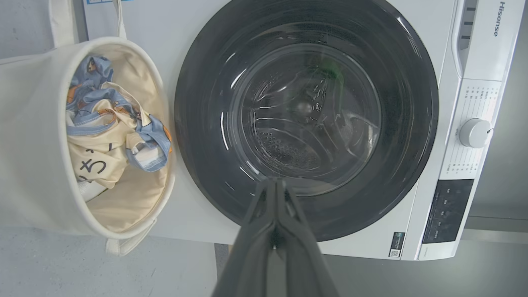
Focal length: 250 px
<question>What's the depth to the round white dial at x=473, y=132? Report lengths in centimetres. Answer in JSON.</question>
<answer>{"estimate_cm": 43.6}</answer>
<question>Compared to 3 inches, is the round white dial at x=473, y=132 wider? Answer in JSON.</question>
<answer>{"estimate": false}</answer>
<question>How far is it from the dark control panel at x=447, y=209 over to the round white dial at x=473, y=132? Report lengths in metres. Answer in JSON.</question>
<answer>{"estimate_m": 0.165}</answer>
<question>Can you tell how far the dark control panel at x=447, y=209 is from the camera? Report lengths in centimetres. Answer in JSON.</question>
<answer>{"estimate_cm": 50.0}</answer>
